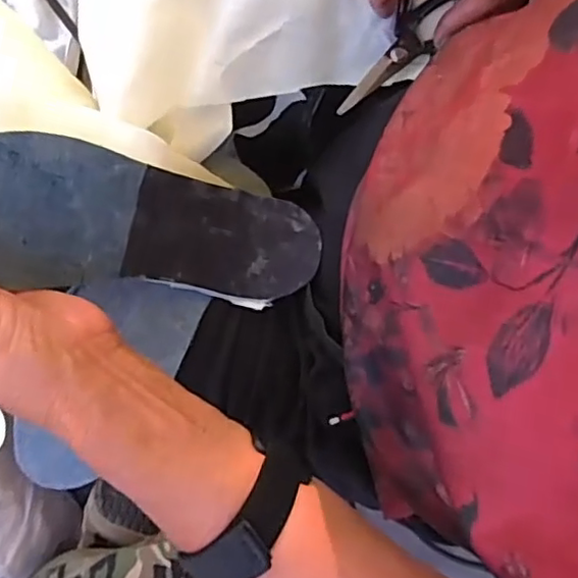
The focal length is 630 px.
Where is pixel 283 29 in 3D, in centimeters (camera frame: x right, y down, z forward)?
(-0.4, -18.1, 42.4)

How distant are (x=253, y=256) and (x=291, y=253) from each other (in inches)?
0.98

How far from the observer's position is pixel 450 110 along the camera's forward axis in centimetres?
31.6

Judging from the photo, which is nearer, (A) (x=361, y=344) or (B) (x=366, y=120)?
(A) (x=361, y=344)

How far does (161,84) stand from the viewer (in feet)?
1.302

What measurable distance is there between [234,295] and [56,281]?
0.117 m

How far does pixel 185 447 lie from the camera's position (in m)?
0.290

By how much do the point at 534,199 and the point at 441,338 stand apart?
0.066 metres

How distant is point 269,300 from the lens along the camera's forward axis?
0.410 m

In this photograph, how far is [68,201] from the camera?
0.339m

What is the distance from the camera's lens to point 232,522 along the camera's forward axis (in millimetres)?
284

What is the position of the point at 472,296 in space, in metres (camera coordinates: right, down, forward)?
(0.072, 0.002, 0.256)

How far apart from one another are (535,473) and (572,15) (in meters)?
0.185

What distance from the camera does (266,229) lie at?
0.416 m

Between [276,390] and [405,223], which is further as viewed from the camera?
[276,390]

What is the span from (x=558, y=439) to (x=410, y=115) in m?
0.196

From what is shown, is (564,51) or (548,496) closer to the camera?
(548,496)

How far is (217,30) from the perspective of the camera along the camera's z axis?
410 millimetres

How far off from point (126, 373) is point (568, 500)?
0.600 ft

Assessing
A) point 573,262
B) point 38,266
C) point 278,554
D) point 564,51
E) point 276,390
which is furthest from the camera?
point 276,390

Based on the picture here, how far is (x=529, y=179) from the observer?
9.57 inches

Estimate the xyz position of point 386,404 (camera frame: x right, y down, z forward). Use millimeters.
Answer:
(53, 62, 362)

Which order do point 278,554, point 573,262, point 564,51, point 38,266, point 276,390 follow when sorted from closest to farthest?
1. point 573,262
2. point 564,51
3. point 278,554
4. point 38,266
5. point 276,390
